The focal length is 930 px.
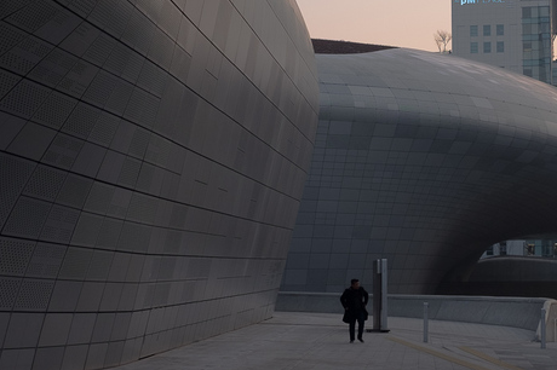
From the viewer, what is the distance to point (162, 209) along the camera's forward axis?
15.5 metres

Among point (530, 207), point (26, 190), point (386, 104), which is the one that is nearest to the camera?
point (26, 190)

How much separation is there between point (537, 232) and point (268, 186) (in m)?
35.3

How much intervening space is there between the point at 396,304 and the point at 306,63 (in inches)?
555

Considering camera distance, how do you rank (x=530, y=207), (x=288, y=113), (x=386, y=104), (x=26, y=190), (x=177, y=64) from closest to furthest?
1. (x=26, y=190)
2. (x=177, y=64)
3. (x=288, y=113)
4. (x=386, y=104)
5. (x=530, y=207)

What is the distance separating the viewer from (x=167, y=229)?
16.0 m

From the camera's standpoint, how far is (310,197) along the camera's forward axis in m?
39.7

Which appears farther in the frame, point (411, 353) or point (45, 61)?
point (411, 353)

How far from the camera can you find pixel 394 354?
17354 millimetres

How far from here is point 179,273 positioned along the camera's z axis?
17504mm

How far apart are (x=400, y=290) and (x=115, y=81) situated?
34.1 m

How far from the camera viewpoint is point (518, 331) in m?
26.0

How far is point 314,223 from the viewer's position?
39970mm

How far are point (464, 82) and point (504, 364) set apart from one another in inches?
1031

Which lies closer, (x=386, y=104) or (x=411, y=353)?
(x=411, y=353)

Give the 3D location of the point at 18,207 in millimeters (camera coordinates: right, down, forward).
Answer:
(-3012, 272, 11386)

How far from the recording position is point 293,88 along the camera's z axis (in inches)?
888

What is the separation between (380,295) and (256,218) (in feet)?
13.1

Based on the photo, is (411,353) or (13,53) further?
(411,353)

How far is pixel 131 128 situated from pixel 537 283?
53.5 meters

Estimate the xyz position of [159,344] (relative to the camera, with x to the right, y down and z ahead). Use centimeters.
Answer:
(-212, 287, 1707)

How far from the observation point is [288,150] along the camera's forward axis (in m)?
23.7

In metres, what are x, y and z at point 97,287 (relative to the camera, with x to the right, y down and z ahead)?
(-2.59, 1.49, 13.90)
